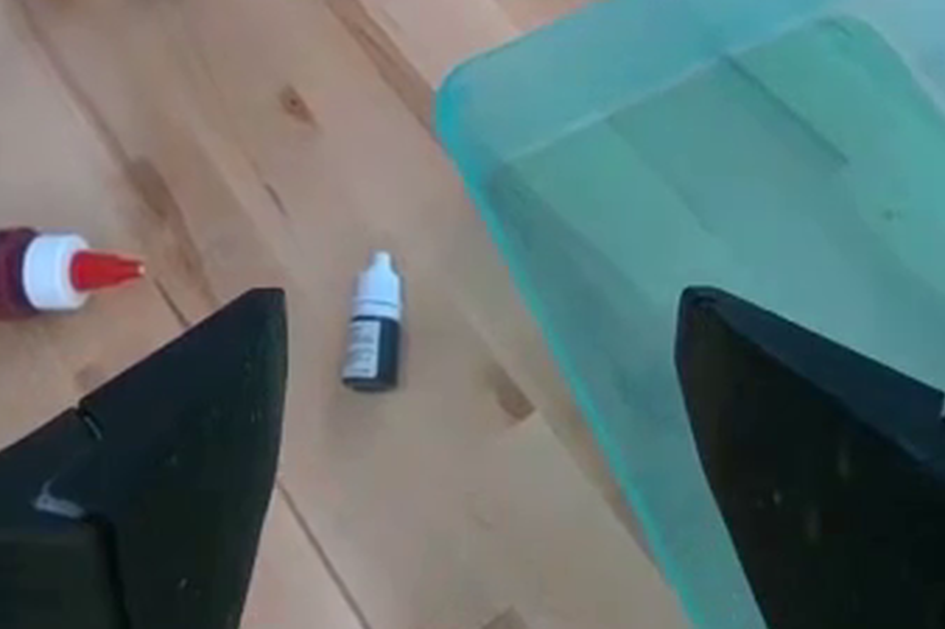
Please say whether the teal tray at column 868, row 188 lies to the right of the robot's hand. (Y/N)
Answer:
Y.
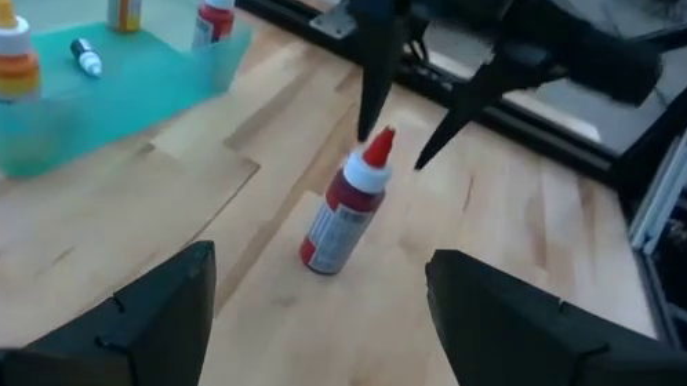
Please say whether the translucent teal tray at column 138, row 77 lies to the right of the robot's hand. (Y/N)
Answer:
N.
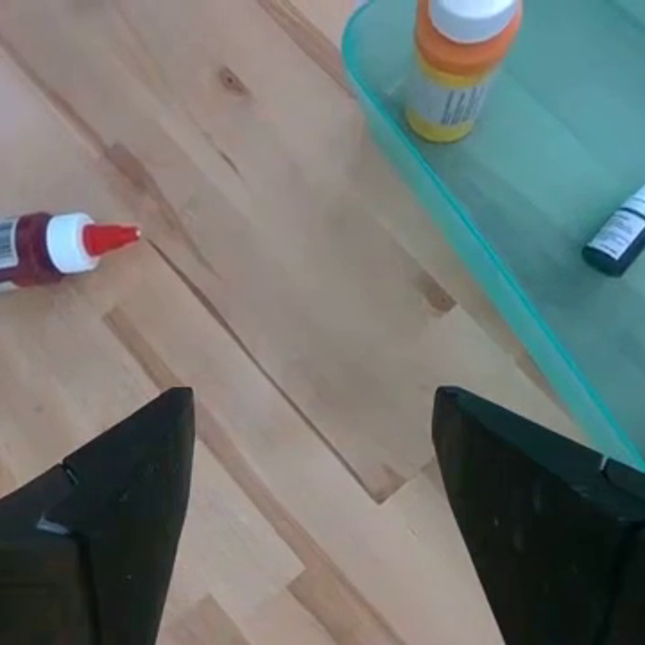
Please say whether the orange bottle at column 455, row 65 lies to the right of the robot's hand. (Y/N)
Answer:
Y.
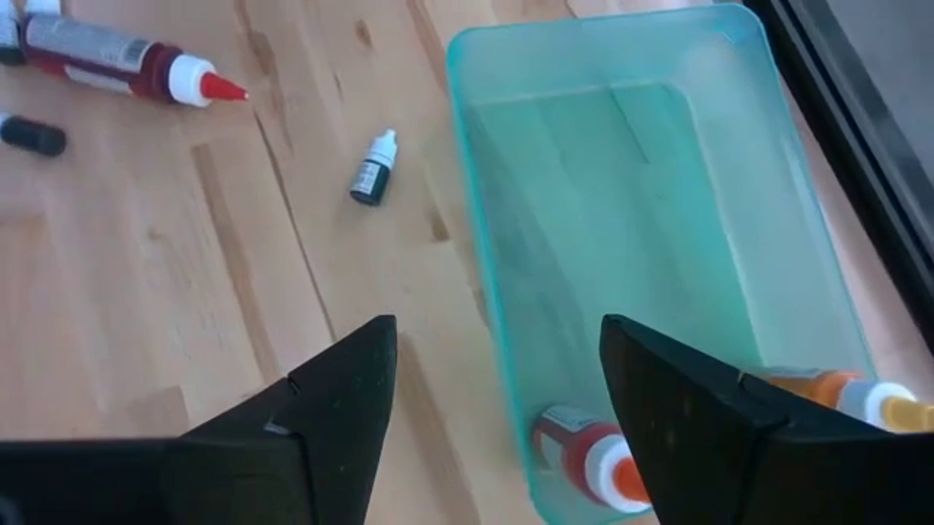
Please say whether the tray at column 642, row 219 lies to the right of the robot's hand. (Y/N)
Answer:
Y.
